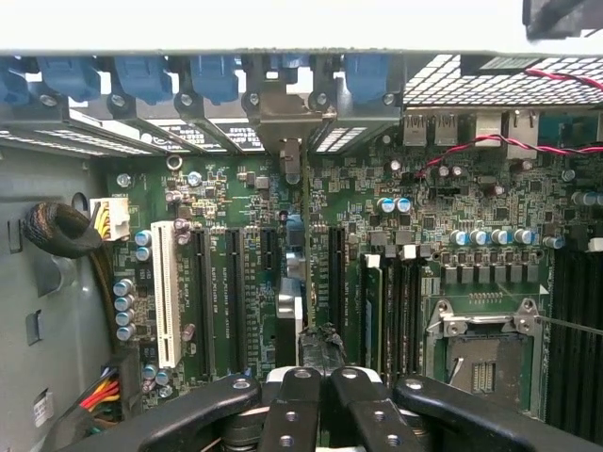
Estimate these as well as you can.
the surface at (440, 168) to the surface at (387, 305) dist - 0.09 m
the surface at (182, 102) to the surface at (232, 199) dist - 0.11 m
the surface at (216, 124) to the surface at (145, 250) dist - 0.12 m
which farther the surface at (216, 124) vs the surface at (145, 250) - The surface at (145, 250)
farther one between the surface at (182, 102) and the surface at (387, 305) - The surface at (387, 305)
